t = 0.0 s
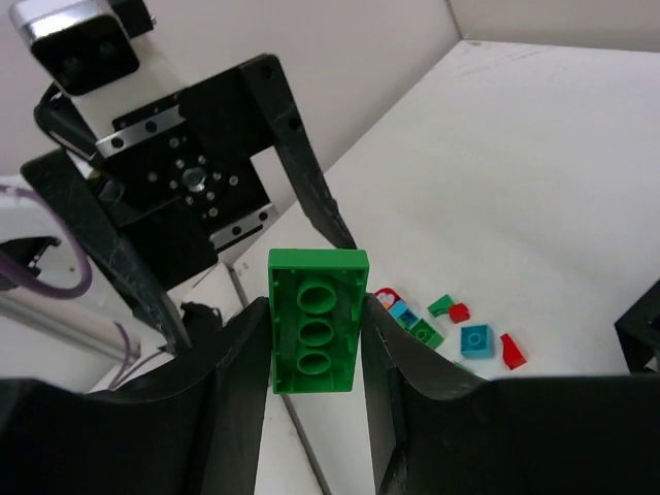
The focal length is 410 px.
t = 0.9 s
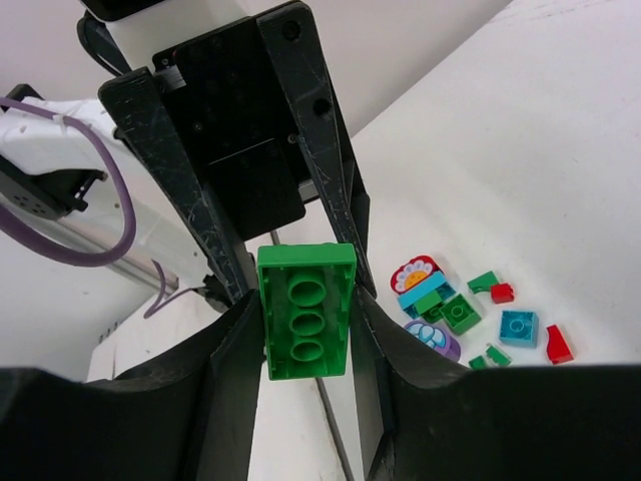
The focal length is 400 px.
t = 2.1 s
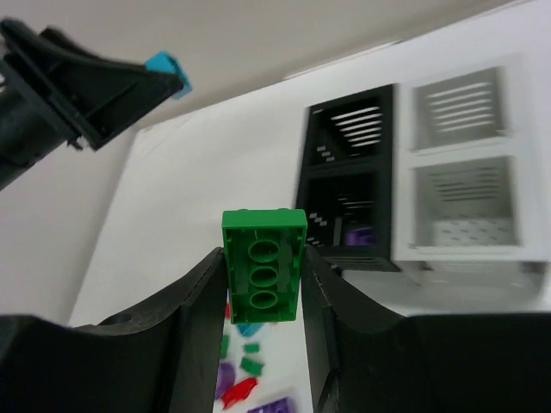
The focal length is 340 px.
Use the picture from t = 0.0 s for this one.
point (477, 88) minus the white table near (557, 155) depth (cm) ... 19.0
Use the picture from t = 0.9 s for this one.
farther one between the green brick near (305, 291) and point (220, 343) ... green brick near (305, 291)
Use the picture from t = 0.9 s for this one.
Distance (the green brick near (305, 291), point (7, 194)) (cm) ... 45.4
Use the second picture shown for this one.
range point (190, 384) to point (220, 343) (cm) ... 2.5
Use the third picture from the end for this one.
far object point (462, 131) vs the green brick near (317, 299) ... point (462, 131)
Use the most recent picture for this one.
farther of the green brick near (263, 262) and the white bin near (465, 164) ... white bin
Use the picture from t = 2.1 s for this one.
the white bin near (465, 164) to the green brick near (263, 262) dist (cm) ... 23.1
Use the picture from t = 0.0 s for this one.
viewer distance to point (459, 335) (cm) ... 48.5
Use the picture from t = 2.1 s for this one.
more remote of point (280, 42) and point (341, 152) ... point (280, 42)
